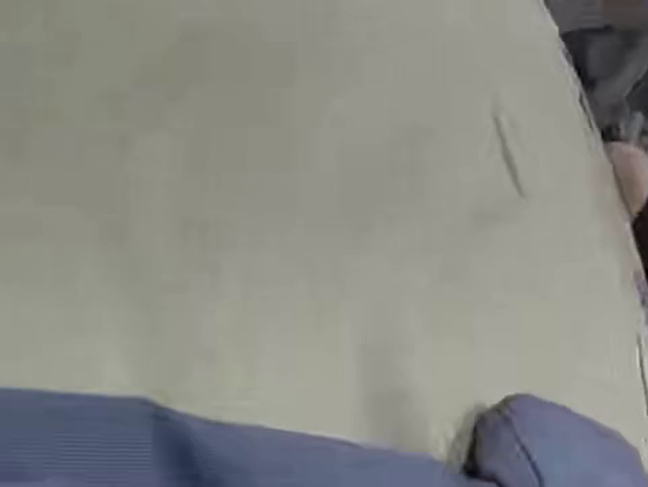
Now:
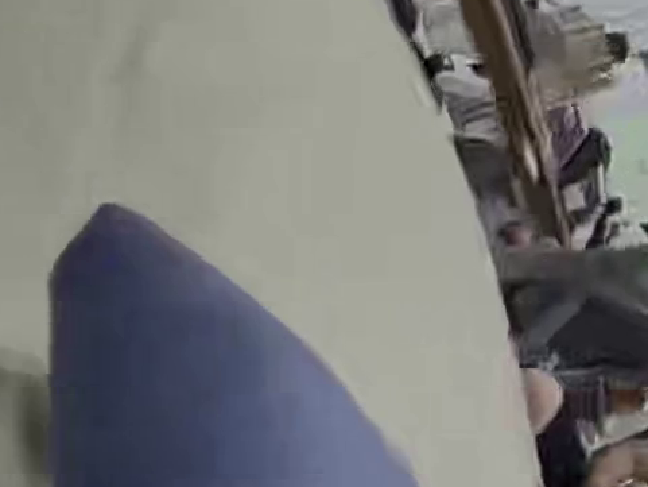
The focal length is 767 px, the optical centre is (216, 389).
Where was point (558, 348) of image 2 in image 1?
[642, 107]
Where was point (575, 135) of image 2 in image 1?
out of view
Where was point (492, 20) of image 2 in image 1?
out of view
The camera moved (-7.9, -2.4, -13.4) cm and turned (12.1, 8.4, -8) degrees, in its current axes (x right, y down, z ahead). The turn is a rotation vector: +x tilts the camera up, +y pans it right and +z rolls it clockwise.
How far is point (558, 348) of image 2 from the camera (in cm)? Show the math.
Match in image 1: (642, 107)
Lens distortion: too large to triangulate
Estimated depth ≈ 162.6 cm
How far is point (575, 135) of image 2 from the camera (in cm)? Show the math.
Match in image 1: out of view, so can't triangulate
Estimated depth ≈ 205.3 cm
